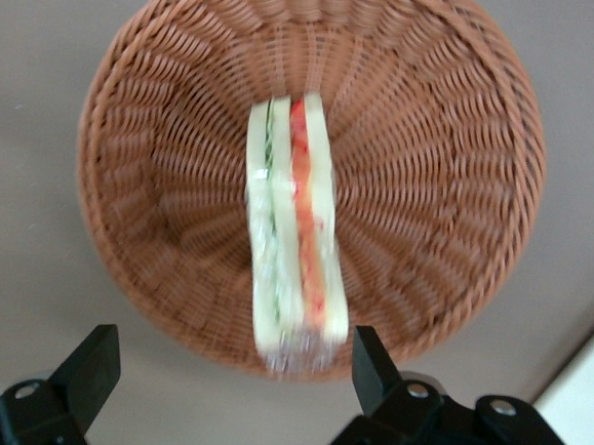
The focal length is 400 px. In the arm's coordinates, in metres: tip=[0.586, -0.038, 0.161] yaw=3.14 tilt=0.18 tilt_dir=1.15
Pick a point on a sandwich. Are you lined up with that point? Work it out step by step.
Sandwich: at (295, 231)
Spot straight below the gripper: (253, 265)
Gap right in the picture: about 0.023 m
Gap up in the picture: about 0.018 m
Picture right, in the arm's axes = (cos(yaw), sin(yaw)) = (cos(3.14), sin(3.14)) = (-1.000, 0.002)
Picture up, in the arm's axes = (-sin(yaw), cos(yaw)) = (-0.002, -1.000)
Move = gap right * picture right + gap up * picture up = 0.023 * (-1.000, 0.002) + 0.018 * (-0.002, -1.000) = (-0.023, -0.018) m
Target = tip + move = (0.586, -0.038) + (-0.023, -0.018) = (0.563, -0.056) m
Length of the move = sqrt((-0.023)^2 + (-0.018)^2) = 0.029 m
Lined up (within 0.02 m)? 0.029 >= 0.02, so no
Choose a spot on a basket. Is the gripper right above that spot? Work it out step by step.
Basket: at (144, 158)
Spot straight below the gripper: (253, 265)
Gap right in the picture: about -0.087 m
Gap up in the picture: about 0.041 m
Picture right, in the arm's axes = (cos(yaw), sin(yaw)) = (cos(3.14), sin(3.14)) = (-1.000, 0.002)
Picture up, in the arm's axes = (-sin(yaw), cos(yaw)) = (-0.002, -1.000)
Move = gap right * picture right + gap up * picture up = -0.087 * (-1.000, 0.002) + 0.041 * (-0.002, -1.000) = (0.087, -0.041) m
Target = tip + move = (0.586, -0.038) + (0.087, -0.041) = (0.673, -0.079) m
Length of the move = sqrt(0.087^2 + (-0.041)^2) = 0.096 m
Lined up (within 0.02 m)? 0.096 >= 0.02, so no
